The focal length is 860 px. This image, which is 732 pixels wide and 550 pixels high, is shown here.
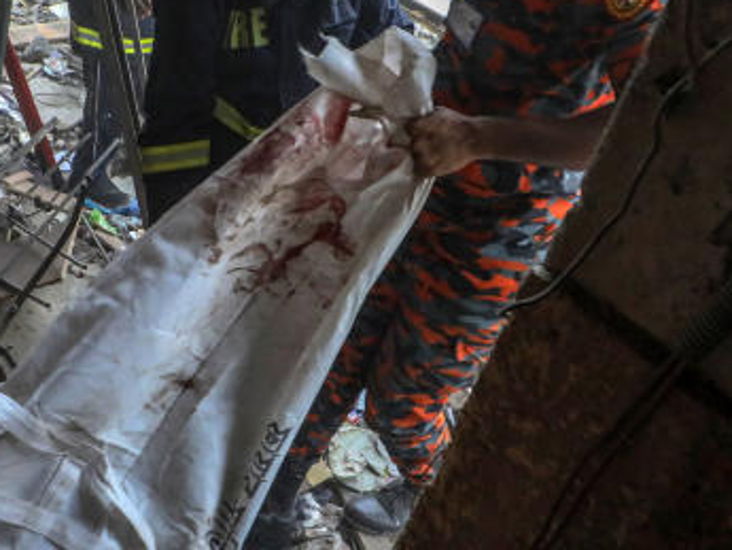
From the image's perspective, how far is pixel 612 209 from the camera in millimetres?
879

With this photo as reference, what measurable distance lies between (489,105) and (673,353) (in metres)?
1.63

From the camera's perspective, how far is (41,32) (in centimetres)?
598

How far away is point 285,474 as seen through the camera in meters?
2.93

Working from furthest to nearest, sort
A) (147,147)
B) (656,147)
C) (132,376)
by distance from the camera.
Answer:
(147,147) → (132,376) → (656,147)

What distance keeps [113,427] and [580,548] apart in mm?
1214

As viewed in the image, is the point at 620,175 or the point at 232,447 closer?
the point at 620,175

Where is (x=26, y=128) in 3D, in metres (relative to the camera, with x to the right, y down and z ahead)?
(-1.96, -0.84, 4.68)

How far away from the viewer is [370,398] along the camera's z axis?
113 inches

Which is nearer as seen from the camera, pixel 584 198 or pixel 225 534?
pixel 584 198

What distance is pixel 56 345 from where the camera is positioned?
1975mm

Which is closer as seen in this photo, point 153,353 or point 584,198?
point 584,198

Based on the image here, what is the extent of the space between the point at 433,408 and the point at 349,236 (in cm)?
98

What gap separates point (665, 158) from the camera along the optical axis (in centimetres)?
83

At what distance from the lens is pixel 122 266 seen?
6.64ft

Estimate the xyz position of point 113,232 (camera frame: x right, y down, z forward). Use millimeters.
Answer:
(-1314, -220, 4277)

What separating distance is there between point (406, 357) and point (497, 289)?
358 mm

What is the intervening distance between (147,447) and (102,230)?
2.51m

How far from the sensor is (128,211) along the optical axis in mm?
4678

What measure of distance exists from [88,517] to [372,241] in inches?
34.5

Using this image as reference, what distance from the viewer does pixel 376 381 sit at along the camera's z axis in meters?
2.83

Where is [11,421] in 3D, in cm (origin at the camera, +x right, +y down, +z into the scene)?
(-80, 33, 185)

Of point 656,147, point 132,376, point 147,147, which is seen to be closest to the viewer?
point 656,147
